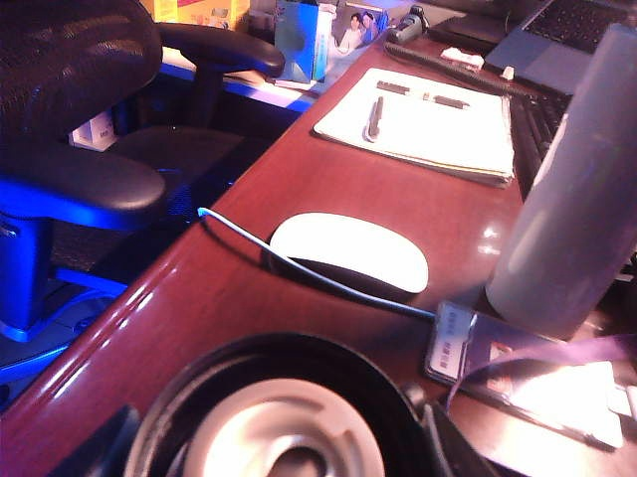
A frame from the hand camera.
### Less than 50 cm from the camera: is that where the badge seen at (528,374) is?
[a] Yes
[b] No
[a] Yes

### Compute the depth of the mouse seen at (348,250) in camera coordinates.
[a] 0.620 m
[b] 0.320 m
[b] 0.320 m

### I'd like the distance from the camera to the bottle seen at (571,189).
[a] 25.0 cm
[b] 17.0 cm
[a] 25.0 cm

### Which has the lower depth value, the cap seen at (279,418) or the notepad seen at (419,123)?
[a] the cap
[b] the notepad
[a] the cap

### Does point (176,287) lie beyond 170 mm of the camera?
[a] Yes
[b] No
[a] Yes

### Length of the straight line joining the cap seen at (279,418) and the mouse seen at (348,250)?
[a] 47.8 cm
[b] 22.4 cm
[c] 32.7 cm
[b] 22.4 cm

